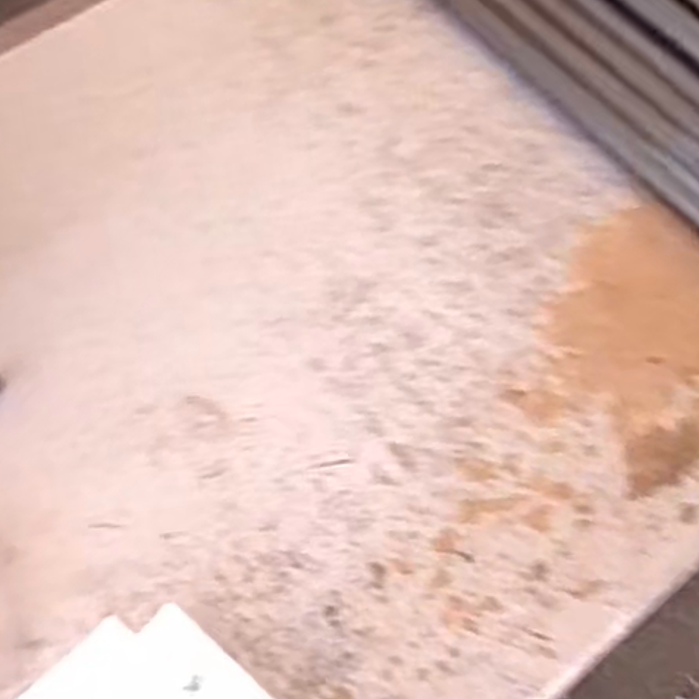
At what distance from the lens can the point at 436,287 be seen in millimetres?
628

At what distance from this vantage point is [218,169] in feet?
2.212

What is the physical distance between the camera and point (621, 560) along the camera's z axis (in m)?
0.543

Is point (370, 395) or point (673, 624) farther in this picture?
point (673, 624)

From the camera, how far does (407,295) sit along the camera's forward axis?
623mm

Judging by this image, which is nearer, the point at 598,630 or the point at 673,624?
the point at 598,630

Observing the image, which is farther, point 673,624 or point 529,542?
point 673,624

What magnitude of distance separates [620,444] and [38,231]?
1.307 ft

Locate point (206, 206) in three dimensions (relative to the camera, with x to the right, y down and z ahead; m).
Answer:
(-0.098, -0.096, 0.658)

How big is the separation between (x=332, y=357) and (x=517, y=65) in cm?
29.4

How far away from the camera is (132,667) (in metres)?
0.486

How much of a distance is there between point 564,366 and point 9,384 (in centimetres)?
34.5

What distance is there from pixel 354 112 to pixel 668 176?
0.226m

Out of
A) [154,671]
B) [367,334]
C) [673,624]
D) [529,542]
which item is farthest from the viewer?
[673,624]

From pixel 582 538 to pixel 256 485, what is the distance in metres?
0.195

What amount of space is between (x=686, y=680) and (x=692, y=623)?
0.081 meters

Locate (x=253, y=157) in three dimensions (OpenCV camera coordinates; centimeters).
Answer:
(-6.8, -13.2, 68.0)

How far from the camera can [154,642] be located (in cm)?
49.4

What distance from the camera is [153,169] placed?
0.669 m

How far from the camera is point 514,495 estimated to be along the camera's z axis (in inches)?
21.94

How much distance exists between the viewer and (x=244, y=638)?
503 mm

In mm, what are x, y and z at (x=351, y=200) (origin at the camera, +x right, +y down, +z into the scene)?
(1, -100, 663)

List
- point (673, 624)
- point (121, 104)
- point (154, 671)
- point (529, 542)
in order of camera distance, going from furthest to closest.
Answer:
point (673, 624)
point (121, 104)
point (529, 542)
point (154, 671)
